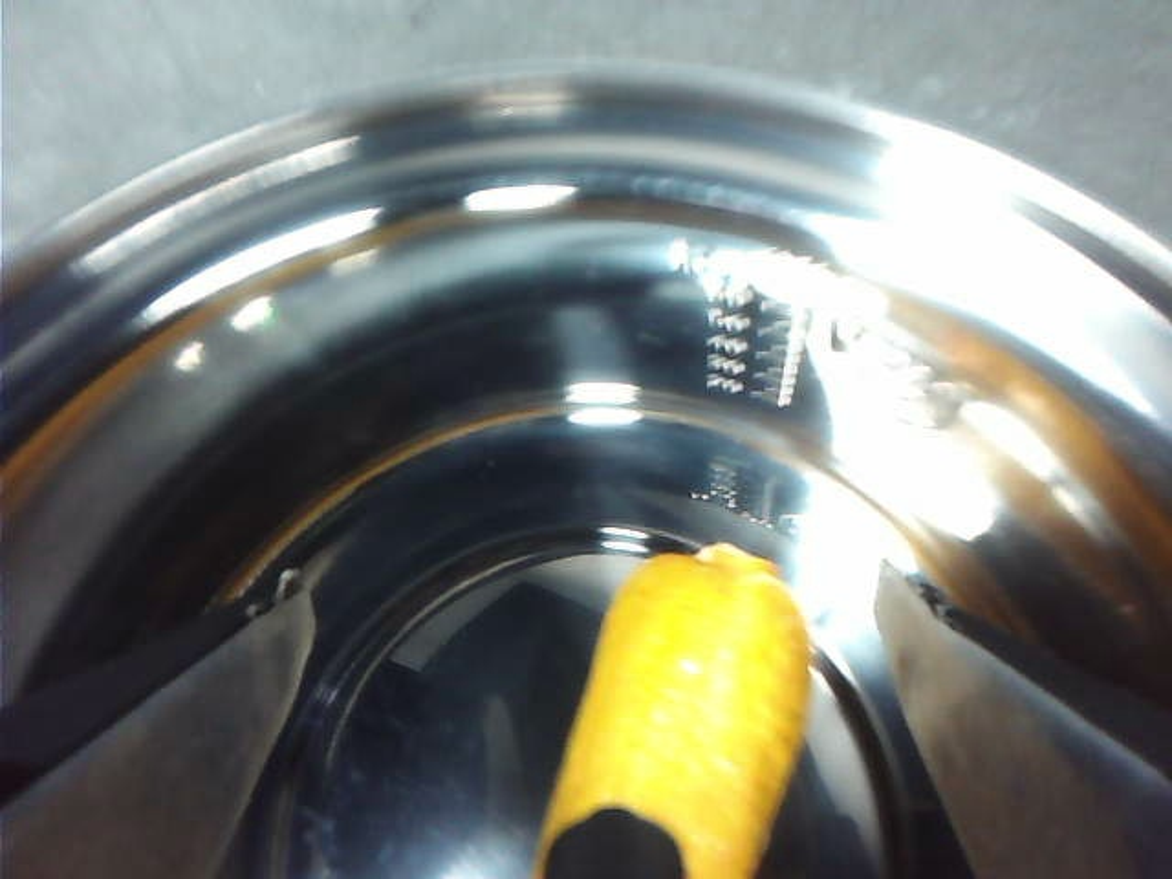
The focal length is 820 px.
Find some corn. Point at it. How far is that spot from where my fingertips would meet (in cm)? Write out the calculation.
Where the fingertips would meet: pixel (599, 596), depth: about 13.4 cm
Corn: pixel (682, 704), depth: about 13.8 cm
Ahead = object depth - fingertip depth = 13.8 - 13.4 = 0.4 cm
Right of the fingertips: about 1.4 cm
Down from the fingertips: about 1.9 cm
Total distance = sqrt(ahead^2 + right^2 + down^2) = sqrt(0.4^2 + 1.4^2 + 1.9^2) = 2.4 cm
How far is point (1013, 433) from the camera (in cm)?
14.1
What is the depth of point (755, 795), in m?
0.135
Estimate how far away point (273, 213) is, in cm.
14.3
